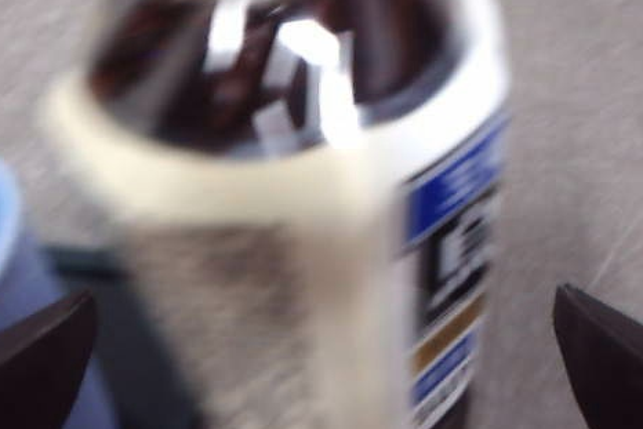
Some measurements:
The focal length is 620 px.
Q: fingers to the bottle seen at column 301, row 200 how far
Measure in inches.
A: 2.5 inches
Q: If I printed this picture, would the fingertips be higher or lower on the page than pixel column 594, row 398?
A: higher
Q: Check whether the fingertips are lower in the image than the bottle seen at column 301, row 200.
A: yes
